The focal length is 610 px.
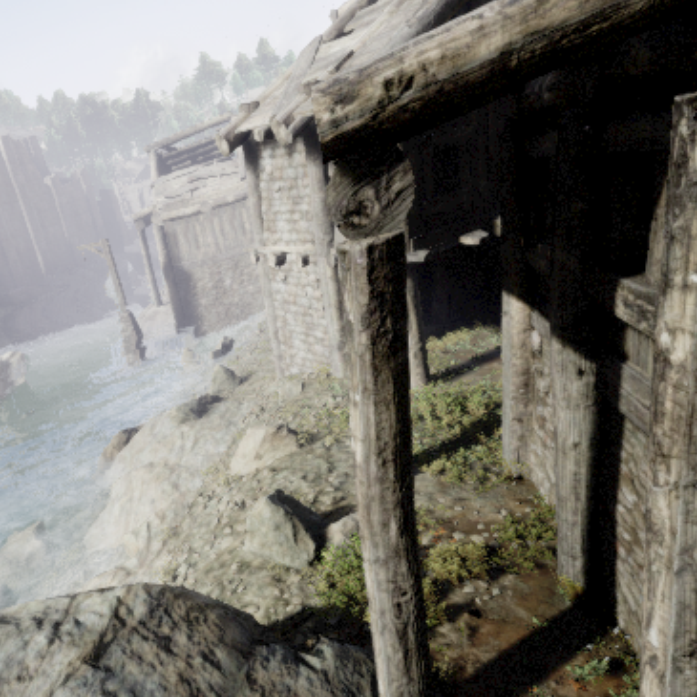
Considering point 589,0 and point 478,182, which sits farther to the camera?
point 478,182

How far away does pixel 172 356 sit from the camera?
1052 inches

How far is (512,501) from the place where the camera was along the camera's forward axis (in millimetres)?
8672

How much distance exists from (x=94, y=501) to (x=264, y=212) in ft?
27.2

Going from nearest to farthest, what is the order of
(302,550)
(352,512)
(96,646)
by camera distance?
1. (96,646)
2. (302,550)
3. (352,512)

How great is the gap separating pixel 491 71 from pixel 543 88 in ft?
12.1

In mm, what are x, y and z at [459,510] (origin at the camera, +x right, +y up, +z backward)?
(1467, -2265, -8561)

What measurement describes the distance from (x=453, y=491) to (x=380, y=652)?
14.8 ft

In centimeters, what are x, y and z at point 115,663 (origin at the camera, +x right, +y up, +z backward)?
(-186, -251, -446)

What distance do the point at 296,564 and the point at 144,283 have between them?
5053cm

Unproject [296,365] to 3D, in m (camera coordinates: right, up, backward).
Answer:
(-1.46, -0.50, -16.23)

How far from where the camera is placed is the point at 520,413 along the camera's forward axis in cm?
899

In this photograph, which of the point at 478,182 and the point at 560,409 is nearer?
the point at 560,409

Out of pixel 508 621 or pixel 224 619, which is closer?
pixel 224 619

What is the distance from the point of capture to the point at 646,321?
15.6ft

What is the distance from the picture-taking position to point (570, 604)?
21.8 feet

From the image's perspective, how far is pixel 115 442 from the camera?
15.1 m

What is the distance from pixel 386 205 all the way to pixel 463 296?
522 inches

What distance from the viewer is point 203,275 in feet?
99.2

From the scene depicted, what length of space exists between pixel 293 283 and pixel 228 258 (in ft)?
51.3

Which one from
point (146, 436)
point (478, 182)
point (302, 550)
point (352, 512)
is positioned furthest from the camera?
point (146, 436)

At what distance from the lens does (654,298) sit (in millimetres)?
4661

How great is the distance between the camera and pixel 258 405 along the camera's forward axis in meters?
15.4
